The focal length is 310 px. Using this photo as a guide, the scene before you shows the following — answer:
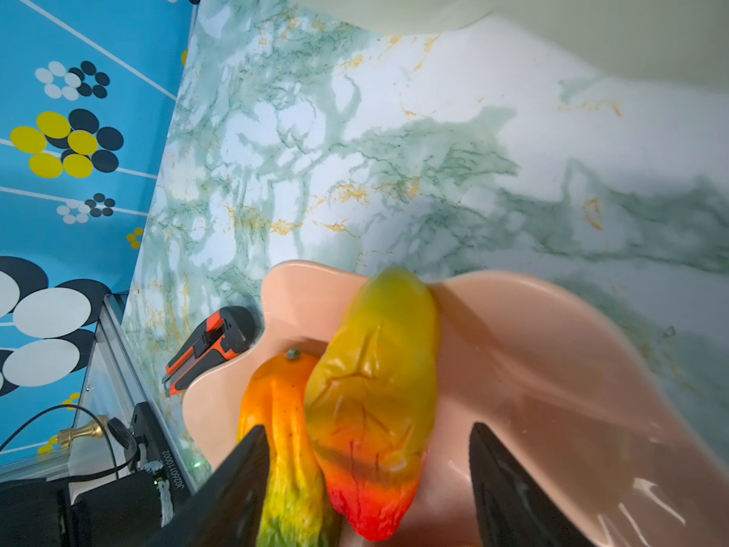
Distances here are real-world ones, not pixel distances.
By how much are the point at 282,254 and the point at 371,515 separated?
0.556ft

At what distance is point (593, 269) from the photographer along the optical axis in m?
0.12

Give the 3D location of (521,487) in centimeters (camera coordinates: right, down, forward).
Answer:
(3.4, 4.3, 6.7)

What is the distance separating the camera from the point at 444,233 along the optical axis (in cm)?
15.7

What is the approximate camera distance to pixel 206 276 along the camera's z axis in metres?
0.30

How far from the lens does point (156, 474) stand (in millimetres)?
298

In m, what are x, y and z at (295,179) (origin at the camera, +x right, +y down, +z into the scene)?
(-0.051, -0.067, 0.228)

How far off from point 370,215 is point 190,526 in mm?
152

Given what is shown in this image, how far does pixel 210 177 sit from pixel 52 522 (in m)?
0.28

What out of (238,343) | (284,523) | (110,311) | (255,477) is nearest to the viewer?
(255,477)

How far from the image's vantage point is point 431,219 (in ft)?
0.53

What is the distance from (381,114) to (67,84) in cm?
41.4

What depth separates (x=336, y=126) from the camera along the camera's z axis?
0.675 feet

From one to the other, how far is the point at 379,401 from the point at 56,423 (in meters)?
0.69

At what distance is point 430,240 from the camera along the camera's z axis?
0.527 feet

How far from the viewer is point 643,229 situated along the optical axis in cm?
11.1

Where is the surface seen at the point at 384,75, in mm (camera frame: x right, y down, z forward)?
(12, -114, 185)

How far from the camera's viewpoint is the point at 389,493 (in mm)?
94

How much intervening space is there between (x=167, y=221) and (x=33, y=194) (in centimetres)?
17.9

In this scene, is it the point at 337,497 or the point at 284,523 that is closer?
the point at 337,497

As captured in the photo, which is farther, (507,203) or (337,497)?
(507,203)

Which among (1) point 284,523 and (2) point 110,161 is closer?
(1) point 284,523

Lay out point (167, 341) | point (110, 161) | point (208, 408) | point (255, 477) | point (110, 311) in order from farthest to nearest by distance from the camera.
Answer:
1. point (110, 311)
2. point (110, 161)
3. point (167, 341)
4. point (208, 408)
5. point (255, 477)
